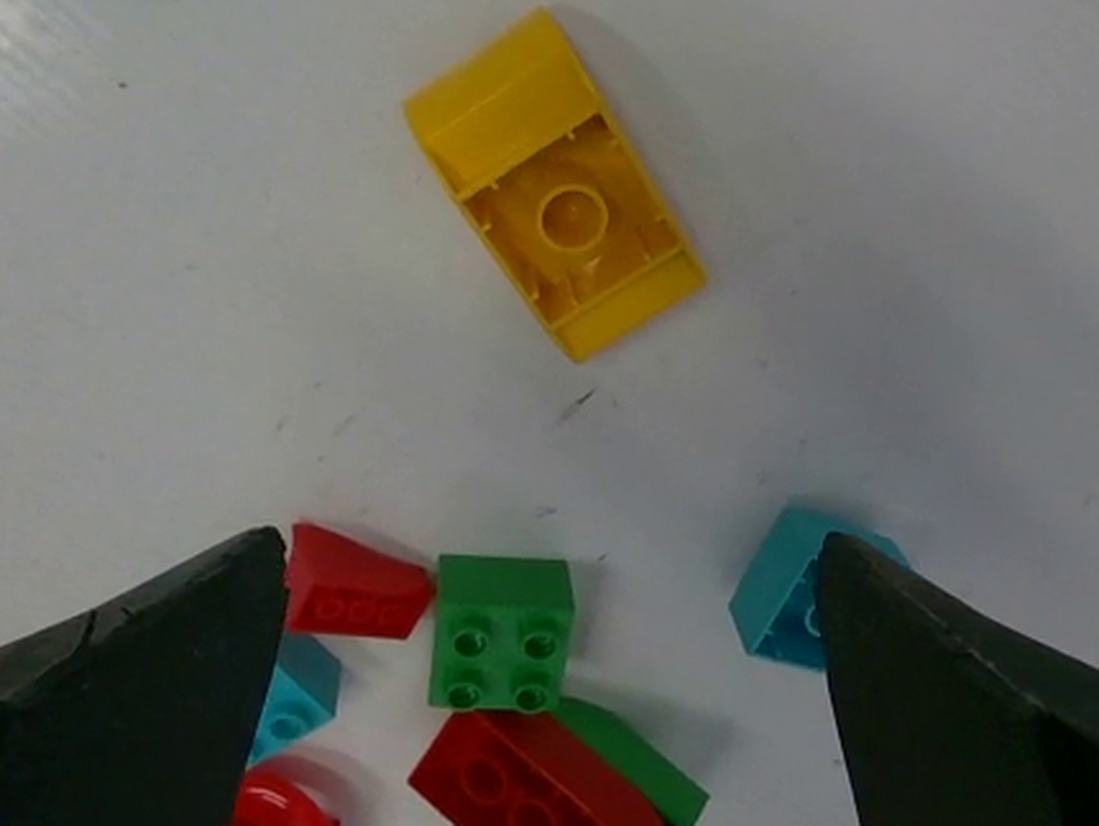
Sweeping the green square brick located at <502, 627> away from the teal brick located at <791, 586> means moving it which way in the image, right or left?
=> left
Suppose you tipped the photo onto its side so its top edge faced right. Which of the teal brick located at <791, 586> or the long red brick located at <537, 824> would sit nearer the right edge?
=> the teal brick
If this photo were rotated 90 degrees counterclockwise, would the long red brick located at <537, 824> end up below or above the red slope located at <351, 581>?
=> above
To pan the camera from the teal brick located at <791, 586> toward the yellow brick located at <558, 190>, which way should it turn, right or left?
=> left
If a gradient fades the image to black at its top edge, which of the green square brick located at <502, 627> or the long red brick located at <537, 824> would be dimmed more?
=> the green square brick
